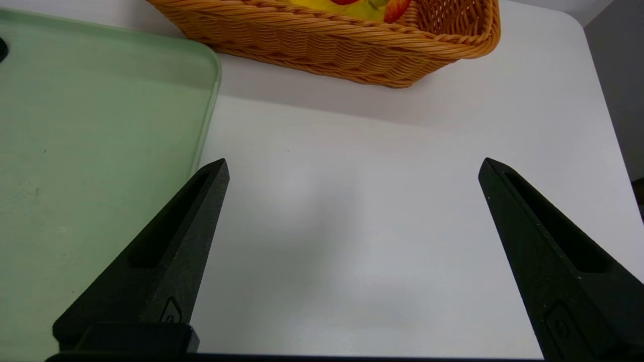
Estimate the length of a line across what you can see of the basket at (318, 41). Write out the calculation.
Actual size ≈ 24.7 cm
Edge pixels: (204, 43), (497, 43)
Apparent size = 497 − 204 = 293 px
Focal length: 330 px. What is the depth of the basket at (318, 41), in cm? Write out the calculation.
Distance from the camera = focal length × actual size / apparent size = 330 × 24.7 / 293 = 27.8 cm
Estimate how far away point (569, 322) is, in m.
0.069
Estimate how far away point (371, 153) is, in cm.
29.1
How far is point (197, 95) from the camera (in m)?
0.287
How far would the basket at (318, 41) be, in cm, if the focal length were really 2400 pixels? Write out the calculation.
Distance from the camera = focal length × actual size / apparent size = 2400 × 24.7 / 293 = 202.3 cm
